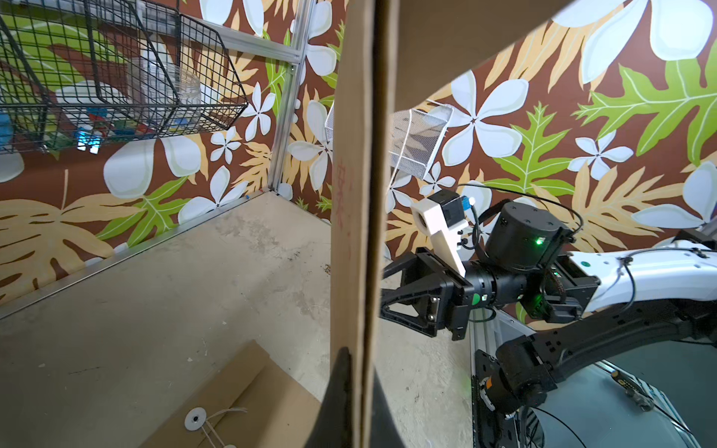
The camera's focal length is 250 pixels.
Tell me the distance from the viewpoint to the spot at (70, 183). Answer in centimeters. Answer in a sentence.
From where the picture was taken, the spot at (70, 183) is about 38.7 centimeters away.
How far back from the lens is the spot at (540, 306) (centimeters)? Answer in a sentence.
From where the picture was taken, the spot at (540, 306) is about 30.0 centimeters away.
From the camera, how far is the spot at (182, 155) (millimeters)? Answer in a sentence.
The z-distance from the camera to the spot at (182, 155) is 539 millimeters.
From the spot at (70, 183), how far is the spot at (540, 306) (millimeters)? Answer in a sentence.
The estimated distance from the spot at (540, 306) to the spot at (70, 183) is 683 millimeters.
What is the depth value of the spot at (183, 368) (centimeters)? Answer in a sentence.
The distance from the camera to the spot at (183, 368) is 37.6 centimeters.
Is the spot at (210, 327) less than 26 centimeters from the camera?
No
